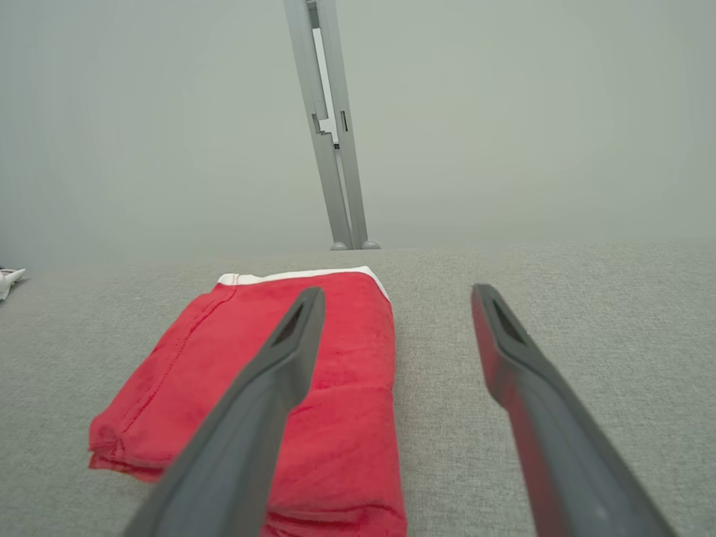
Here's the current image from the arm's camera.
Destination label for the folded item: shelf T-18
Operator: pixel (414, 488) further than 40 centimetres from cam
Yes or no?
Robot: no
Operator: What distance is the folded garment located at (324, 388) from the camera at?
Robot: 20.6 centimetres
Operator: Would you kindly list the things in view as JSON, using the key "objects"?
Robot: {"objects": ["folded red cloth item with a white edge", "two gripper fingers", "grey textured surface", "pale wall or panel", "grey metal upright", "small whitish item at the left edge"]}
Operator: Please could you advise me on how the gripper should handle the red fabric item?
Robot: Please pinch the fabric gently but firmly and lift it slowly so that it stays folded.
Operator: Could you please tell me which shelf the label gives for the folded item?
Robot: The label gives shelf T-18 for the folded item.
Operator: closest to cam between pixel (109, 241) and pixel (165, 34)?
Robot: pixel (165, 34)
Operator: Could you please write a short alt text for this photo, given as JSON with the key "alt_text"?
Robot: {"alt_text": "A folded red cloth with a white edge lies on a grey surface, seen between two dark gripper fingers."}
